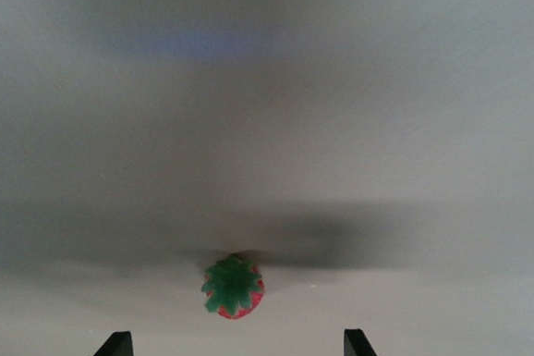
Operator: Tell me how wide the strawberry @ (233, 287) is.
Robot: 2.9 centimeters
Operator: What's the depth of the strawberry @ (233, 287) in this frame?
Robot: 18.4 centimeters
